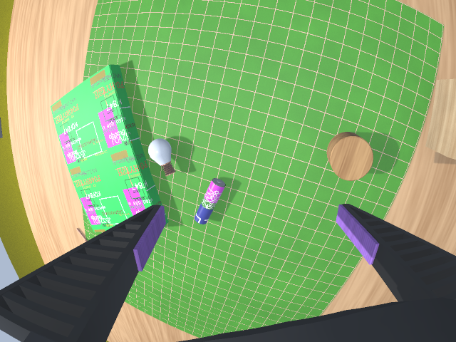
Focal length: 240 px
[request] What is the drill bit's position relative to the fingertips, in the tool frame? Answer in a sentence.
[reply] The end effector reaches the drill bit with its fingertips after moving 25.8 cm to the left, 14.9 cm down and 19.5 cm forward.
[request] Is it the book or the cylinder that's closer to the gripper fingers? Answer in a sentence.
[reply] The fingertips lie closer to one of the book and the cylinder: the cylinder.
[request] Lateral shift needed to align the end effector with the bulb? Answer in a sentence.
[reply] For the fingers to line up with the bulb, the hand should shift 7.6 cm to the left.
[request] Which side of the fingers is the block on, and how far over? Answer in a sentence.
[reply] Centering the tool tip on the block calls for a sideways translation of 16.8 cm to the right.
